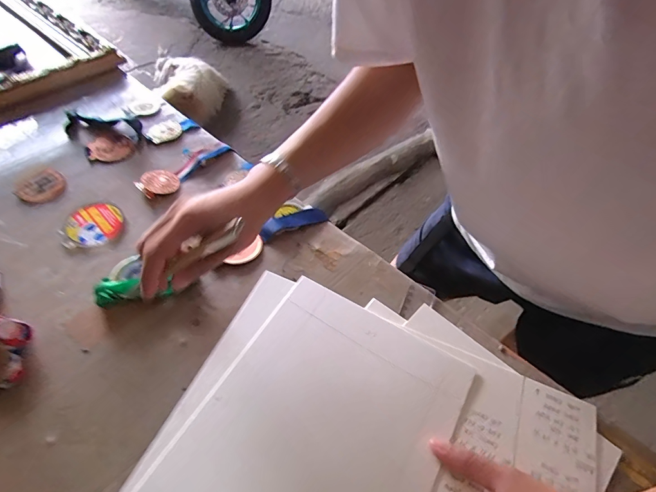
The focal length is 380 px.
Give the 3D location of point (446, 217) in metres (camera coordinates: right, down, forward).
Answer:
(0.173, -0.041, 0.585)

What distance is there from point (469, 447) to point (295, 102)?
6.695 feet

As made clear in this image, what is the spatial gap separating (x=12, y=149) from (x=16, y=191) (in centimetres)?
9.6

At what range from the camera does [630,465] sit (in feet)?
1.17

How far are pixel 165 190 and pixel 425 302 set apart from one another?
37.5 cm

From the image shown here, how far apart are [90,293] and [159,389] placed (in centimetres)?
14.9

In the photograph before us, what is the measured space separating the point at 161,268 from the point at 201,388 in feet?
0.41

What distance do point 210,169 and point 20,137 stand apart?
309 millimetres

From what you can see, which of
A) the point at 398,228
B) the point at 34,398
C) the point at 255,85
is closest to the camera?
the point at 34,398

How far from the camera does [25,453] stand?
303mm

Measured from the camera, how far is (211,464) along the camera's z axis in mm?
316

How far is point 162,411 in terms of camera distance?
34.2cm

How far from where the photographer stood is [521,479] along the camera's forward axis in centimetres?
30.4

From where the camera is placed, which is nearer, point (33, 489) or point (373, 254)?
point (33, 489)

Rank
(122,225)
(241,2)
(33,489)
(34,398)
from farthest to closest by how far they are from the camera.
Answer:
(241,2) > (122,225) > (34,398) > (33,489)

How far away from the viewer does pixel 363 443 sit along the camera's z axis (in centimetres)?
34.2

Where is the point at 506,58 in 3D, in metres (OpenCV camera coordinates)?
(0.109, -0.115, 0.247)

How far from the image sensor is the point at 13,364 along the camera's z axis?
338 mm

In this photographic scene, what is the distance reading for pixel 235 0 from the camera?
2.41 meters

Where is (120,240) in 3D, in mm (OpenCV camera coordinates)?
(-262, -7, 458)

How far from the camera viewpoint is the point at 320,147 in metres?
0.40

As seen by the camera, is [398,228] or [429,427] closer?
[429,427]

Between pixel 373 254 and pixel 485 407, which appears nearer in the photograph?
pixel 485 407
